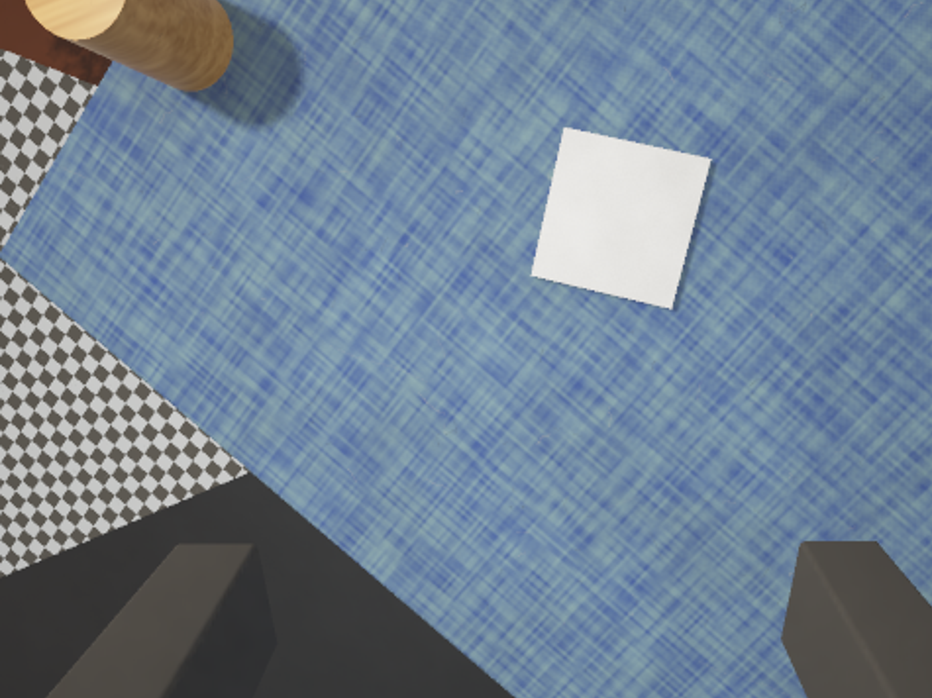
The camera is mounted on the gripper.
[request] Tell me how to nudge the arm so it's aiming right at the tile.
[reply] 0.035 m right and 0.012 m up to line up with the tile.
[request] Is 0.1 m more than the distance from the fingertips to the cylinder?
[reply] no
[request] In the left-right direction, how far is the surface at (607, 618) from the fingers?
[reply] Something like 0.032 m right.
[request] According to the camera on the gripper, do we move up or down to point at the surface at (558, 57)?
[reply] Move the hand up.
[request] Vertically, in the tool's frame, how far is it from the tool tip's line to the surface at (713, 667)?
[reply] Looks like 0.171 m down.
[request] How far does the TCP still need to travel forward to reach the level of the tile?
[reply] That'd be 0.214 m.
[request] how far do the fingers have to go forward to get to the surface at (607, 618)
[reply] Still 0.171 m.
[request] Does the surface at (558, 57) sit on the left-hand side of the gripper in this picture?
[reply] no
